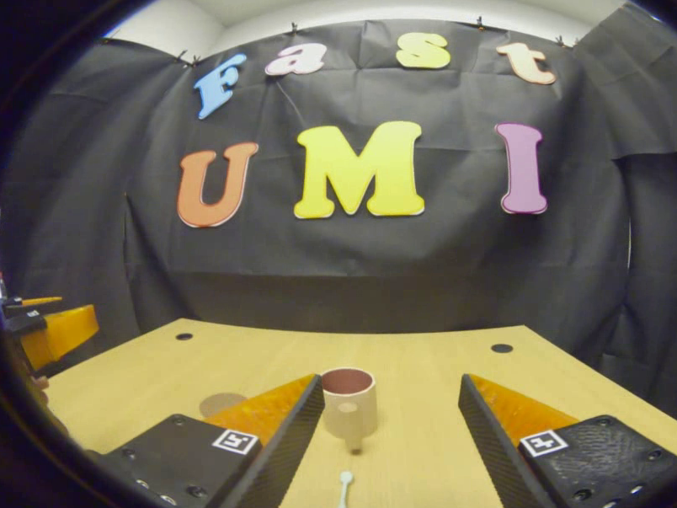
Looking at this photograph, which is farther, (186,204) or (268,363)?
(186,204)

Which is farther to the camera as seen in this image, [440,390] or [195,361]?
[195,361]

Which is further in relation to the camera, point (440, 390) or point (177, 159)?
point (177, 159)

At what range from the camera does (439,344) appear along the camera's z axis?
0.601 m

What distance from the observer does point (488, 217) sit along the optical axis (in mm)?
620

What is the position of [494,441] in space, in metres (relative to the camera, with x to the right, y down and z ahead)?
(0.053, 0.080, 0.064)

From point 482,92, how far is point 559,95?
303mm

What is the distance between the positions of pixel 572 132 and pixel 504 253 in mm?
537

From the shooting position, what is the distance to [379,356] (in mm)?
567

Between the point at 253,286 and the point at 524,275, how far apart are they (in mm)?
780

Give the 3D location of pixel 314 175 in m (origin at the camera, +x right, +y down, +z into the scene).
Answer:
(-0.075, -0.250, 0.738)

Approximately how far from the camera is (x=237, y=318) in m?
0.792

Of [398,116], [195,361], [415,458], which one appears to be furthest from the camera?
[398,116]

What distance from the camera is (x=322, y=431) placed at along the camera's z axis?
0.321 metres

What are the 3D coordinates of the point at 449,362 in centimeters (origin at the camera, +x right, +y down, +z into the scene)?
(22.9, 26.8, 50.1)

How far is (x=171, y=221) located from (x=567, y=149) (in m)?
1.332

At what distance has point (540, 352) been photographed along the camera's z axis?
455 millimetres

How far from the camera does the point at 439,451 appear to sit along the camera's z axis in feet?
0.813

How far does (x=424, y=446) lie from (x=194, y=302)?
826mm

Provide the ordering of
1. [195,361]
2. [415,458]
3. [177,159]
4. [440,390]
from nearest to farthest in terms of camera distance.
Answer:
[415,458] → [440,390] → [195,361] → [177,159]

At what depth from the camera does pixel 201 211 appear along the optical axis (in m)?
0.804

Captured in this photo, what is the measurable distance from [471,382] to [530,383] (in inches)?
16.26

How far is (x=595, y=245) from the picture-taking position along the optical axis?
0.533 metres
